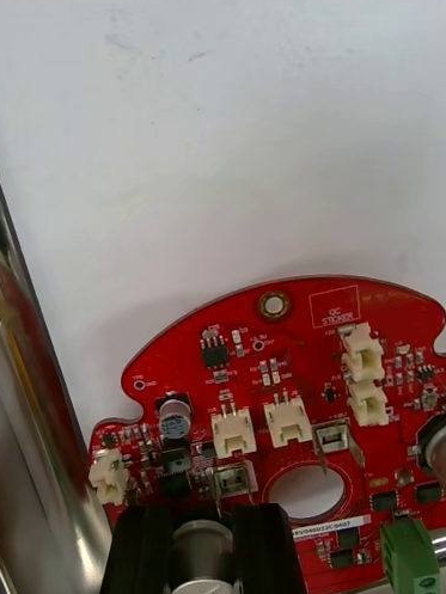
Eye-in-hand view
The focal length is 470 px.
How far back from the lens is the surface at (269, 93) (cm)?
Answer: Roughly 10.1 centimetres.
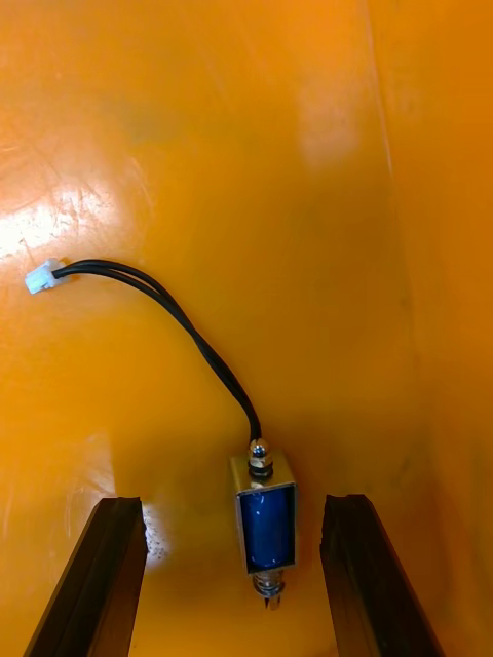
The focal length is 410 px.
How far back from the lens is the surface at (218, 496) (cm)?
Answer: Roughly 11.3 centimetres.
